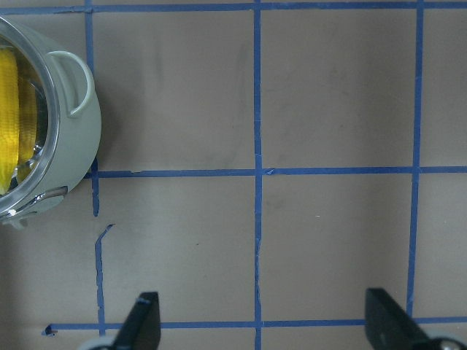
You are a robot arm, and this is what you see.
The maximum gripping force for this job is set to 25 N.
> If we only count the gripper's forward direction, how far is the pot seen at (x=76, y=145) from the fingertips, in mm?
251 mm
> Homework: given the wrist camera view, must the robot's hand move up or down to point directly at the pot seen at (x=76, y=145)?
up
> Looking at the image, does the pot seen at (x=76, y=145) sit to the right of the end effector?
no
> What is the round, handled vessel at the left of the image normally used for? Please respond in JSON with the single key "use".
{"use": "cooking food"}
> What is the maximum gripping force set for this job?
The maximum gripping force is set to 25 N.
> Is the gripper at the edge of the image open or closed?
The gripper is open.
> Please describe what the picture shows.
The picture shows a pale surface marked with a grid of blue lines, a partly visible metallic pot with a transparent lid and something yellow within it at the upper left, and two dark gripper fingers at the bottom edge.
